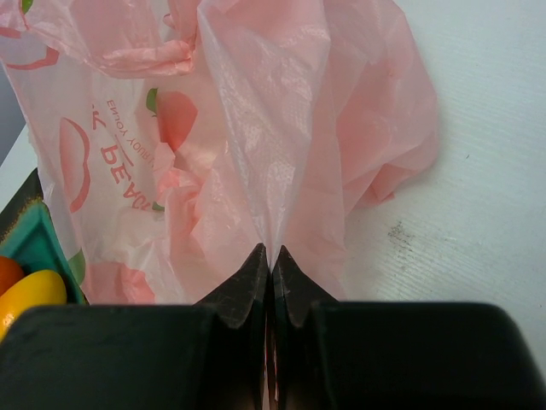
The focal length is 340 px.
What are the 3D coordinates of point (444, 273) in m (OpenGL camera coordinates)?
(0.100, -0.040, -0.192)

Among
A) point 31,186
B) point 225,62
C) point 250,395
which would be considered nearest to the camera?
point 250,395

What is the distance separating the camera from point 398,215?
21.1 centimetres

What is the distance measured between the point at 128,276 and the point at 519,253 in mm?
241

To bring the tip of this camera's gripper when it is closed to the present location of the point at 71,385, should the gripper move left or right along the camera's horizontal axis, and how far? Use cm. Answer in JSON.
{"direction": "left", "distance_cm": 1.7}

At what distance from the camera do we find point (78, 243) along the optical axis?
0.227 m

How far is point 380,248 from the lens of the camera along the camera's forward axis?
0.692 ft

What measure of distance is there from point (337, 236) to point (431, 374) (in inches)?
5.84

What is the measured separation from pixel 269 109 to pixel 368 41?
0.340ft

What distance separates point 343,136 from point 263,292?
0.462ft

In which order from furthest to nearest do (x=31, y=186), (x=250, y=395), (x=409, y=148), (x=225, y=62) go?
(x=31, y=186)
(x=409, y=148)
(x=225, y=62)
(x=250, y=395)

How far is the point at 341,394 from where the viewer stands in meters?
0.028

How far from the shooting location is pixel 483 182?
196mm

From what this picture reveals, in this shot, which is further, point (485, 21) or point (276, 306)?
point (485, 21)

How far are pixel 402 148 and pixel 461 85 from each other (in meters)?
0.063

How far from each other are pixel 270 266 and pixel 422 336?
8.4 centimetres

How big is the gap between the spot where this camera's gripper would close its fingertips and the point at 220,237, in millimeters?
50

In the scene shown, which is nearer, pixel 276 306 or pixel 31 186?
pixel 276 306

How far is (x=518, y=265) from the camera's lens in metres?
0.178

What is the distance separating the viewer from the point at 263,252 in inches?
5.01

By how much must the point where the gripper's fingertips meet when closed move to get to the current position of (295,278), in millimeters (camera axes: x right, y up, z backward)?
(7, -1, 51)

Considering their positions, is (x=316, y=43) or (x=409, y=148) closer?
(x=316, y=43)

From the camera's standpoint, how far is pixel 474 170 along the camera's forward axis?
199 millimetres

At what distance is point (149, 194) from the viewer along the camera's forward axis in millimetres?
255

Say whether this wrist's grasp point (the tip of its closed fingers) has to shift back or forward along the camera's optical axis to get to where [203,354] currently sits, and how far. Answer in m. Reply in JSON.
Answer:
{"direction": "back", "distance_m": 0.117}

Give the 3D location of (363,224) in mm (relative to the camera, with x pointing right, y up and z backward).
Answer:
(61, -13, -219)

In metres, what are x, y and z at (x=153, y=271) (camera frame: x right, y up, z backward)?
(-0.078, -0.045, -0.224)
